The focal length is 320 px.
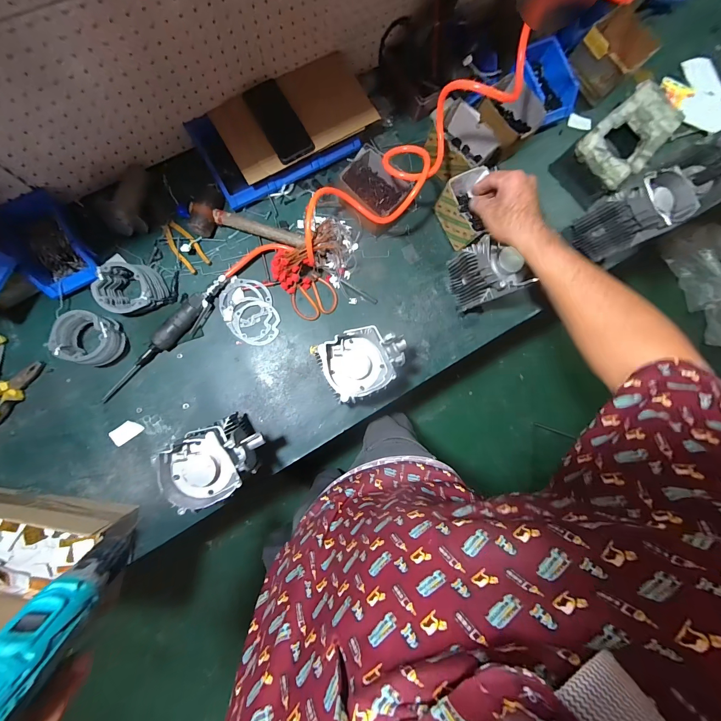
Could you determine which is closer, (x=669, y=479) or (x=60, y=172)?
(x=669, y=479)

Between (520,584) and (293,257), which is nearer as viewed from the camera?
(520,584)

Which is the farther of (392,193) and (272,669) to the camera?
(392,193)

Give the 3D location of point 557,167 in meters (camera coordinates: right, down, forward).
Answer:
(0.528, -0.517, 0.852)

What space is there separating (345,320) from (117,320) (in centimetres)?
48.7

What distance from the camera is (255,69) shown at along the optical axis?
661 mm

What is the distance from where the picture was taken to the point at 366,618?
0.218 metres

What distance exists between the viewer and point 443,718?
0.138 metres

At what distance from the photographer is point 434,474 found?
481 mm

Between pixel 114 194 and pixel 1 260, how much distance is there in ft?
0.752

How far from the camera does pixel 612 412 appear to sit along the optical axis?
0.307m

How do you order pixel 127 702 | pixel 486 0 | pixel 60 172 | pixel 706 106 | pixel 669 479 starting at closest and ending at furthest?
pixel 669 479, pixel 60 172, pixel 486 0, pixel 706 106, pixel 127 702

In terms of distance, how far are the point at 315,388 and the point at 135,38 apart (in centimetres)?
67.5

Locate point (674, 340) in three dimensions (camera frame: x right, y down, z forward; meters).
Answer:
(0.309, -0.020, 0.314)

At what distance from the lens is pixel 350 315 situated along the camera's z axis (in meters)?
0.760

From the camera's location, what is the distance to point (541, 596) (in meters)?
0.180

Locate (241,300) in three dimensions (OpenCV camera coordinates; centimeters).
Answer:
(-27.4, -13.8, 73.2)

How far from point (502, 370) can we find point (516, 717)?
1568 millimetres

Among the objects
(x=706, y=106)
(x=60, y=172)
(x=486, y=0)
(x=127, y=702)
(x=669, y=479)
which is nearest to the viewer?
(x=669, y=479)

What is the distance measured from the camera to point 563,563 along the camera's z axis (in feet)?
0.634

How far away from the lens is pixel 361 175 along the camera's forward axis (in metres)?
0.734

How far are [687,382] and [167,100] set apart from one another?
92.0 cm

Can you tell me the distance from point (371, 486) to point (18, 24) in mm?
792
